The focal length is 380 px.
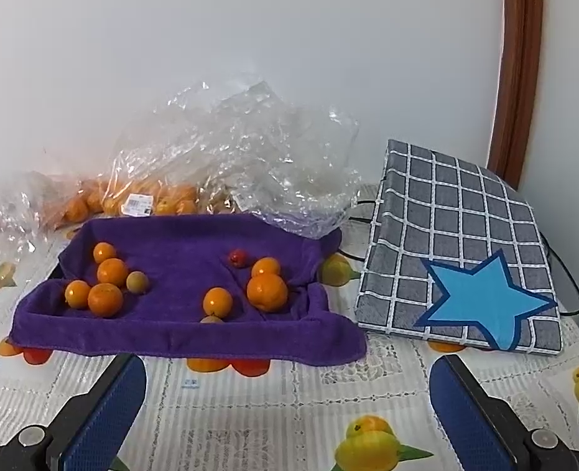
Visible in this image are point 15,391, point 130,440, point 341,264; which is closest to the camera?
point 130,440

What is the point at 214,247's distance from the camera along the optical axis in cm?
51.3

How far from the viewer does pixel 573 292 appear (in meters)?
0.471

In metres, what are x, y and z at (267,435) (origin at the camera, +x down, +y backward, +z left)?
(0.167, -0.289, 0.018)

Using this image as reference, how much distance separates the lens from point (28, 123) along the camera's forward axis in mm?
604

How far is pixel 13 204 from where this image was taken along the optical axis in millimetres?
508

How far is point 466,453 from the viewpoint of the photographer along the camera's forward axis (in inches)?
3.11

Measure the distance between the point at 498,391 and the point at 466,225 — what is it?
0.782 feet

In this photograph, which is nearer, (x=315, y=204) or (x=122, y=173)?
(x=315, y=204)

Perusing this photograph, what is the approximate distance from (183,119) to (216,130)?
5.8 centimetres

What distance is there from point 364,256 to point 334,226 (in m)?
0.061

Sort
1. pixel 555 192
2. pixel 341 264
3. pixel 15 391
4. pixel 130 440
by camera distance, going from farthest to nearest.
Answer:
pixel 555 192
pixel 341 264
pixel 15 391
pixel 130 440

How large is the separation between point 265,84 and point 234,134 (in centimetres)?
11.0

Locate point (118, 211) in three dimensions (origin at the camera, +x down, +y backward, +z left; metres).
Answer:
(-0.041, -0.592, 0.283)

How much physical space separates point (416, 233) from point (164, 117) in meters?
0.423

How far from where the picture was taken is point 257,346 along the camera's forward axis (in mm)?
357

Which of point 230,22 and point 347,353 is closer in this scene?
point 347,353

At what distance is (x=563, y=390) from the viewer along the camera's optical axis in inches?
11.50

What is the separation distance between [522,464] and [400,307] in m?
0.334

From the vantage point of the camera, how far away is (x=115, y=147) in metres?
0.597

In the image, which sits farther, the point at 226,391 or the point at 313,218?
the point at 313,218

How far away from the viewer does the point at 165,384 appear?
1.095 ft

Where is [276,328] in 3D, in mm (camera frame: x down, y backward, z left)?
(87, -350, 12)
